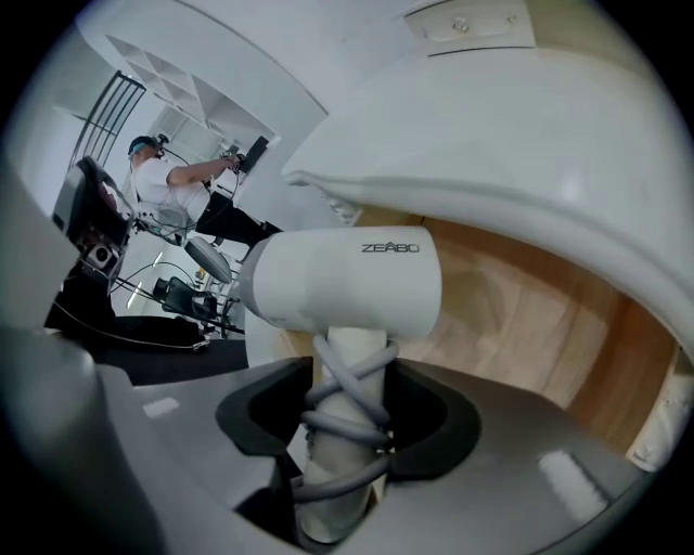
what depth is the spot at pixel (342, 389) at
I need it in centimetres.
That's 7.1 centimeters.
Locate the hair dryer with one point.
(342, 281)
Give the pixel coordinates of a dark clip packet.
I can't spot any dark clip packet.
